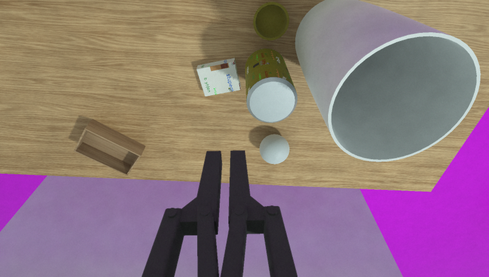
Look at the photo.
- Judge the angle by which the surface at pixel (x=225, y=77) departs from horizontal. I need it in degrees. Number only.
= 0
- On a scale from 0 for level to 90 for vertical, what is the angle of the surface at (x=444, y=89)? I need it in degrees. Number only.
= 90
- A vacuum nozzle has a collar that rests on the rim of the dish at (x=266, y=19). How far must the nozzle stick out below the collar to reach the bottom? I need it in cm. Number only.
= 1.3
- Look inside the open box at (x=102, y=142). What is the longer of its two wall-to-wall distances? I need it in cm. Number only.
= 9.9
